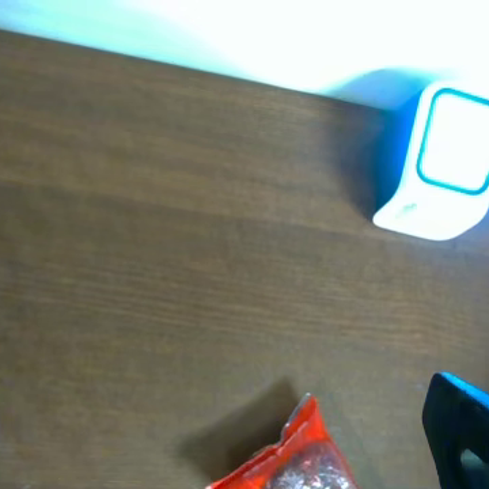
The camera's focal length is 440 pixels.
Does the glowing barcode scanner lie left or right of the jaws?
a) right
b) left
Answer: a
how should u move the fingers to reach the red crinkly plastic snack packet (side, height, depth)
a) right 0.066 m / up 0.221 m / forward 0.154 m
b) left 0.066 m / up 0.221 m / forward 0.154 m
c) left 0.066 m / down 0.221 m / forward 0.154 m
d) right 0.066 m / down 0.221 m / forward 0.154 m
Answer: d
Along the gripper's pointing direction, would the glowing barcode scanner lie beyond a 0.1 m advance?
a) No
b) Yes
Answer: b
